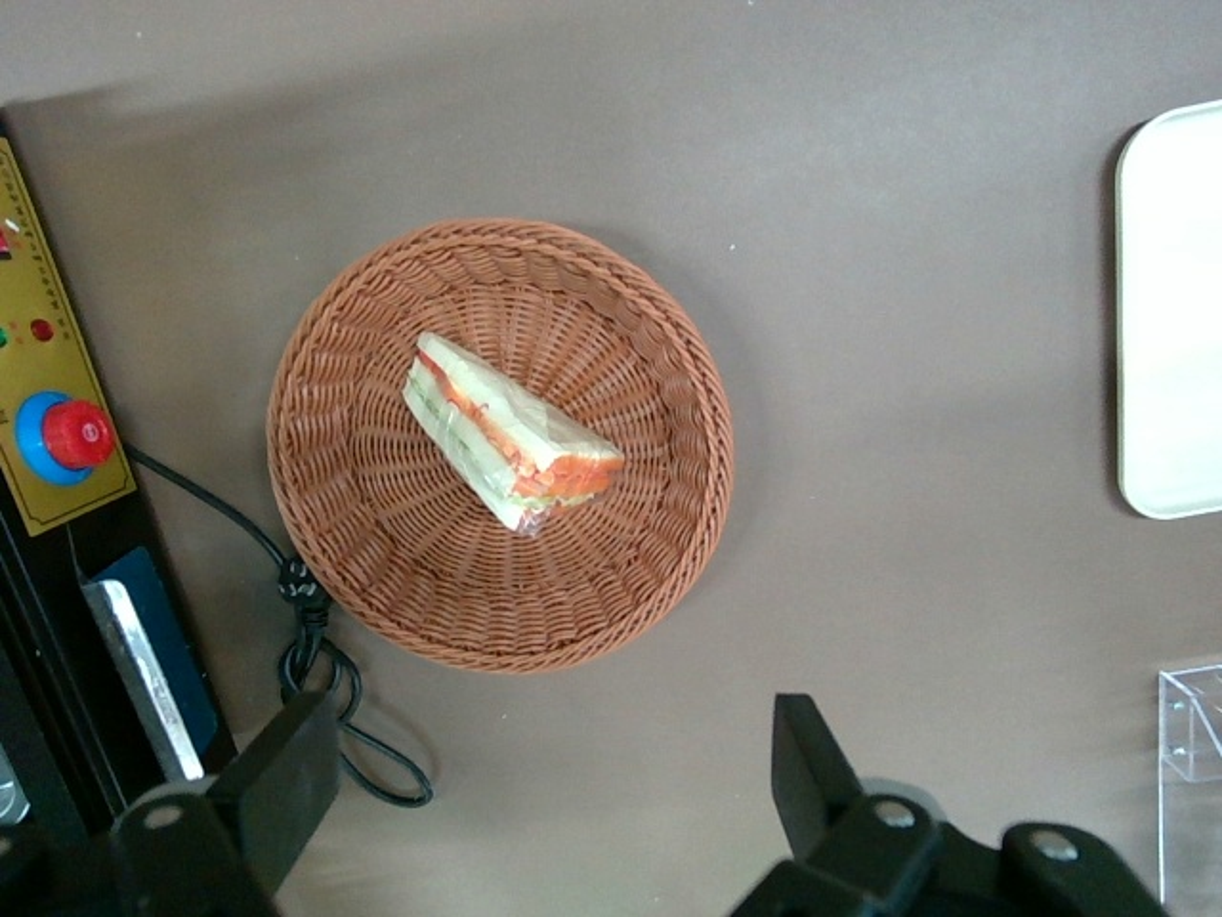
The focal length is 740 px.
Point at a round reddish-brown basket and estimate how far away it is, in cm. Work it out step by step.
Pixel: (495, 642)
Opposite edges: (268, 447), (732, 447)
Size in the image = 732 - 268 = 464 px
True size ≈ 28.8 cm
Distance = focal length · true size / size in the image = 740 · 28.8 / 464 = 45.9 cm
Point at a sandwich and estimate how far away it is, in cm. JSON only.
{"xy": [508, 436], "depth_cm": 40.1}
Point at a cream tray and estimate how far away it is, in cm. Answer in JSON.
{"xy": [1177, 325], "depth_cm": 48.1}
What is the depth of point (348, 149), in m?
0.468
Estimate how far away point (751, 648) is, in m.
0.553
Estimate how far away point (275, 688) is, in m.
0.568
